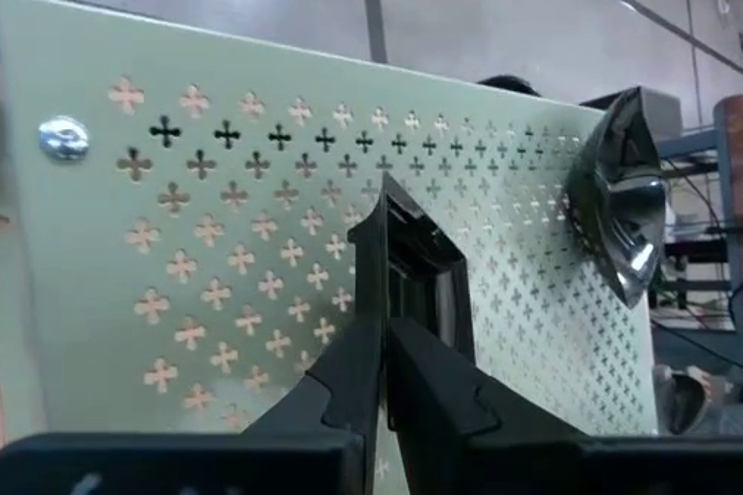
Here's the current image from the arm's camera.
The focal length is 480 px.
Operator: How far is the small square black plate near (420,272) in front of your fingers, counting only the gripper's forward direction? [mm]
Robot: 30 mm
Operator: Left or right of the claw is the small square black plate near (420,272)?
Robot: right
